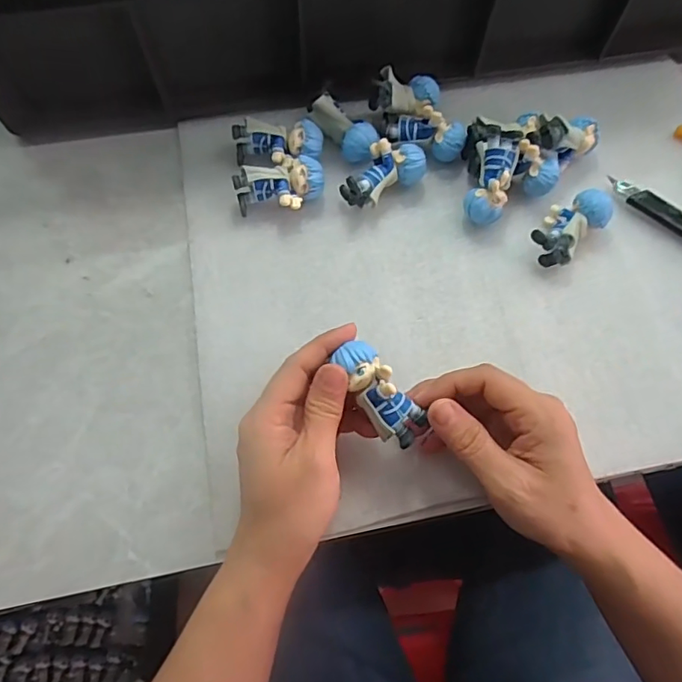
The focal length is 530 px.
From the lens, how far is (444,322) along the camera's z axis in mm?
355

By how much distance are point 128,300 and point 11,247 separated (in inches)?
3.86

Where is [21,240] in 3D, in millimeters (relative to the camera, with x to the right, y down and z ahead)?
(-228, -72, 378)

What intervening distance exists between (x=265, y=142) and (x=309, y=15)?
0.085 m

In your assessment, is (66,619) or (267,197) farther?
(66,619)

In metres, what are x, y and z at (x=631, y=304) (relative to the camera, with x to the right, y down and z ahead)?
(0.198, -0.025, 0.363)

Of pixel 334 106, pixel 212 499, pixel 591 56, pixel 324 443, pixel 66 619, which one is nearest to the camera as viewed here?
pixel 324 443

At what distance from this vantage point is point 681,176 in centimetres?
40.2

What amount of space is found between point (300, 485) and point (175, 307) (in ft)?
0.546

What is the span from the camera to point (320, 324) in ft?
1.145

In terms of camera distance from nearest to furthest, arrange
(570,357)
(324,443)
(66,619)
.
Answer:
(324,443), (570,357), (66,619)

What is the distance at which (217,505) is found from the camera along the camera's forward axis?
1.024 feet

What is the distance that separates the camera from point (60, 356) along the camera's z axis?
346 mm

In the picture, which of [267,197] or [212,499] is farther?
[267,197]

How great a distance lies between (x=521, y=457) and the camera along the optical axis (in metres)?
0.272

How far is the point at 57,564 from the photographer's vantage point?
0.985 feet

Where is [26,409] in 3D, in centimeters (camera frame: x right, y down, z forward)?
(-19.7, 4.3, 33.2)

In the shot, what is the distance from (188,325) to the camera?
354mm

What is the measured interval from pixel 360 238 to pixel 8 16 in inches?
10.11

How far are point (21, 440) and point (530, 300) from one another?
33.9 centimetres

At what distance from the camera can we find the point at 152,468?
1.052ft

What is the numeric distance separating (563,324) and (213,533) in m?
0.260
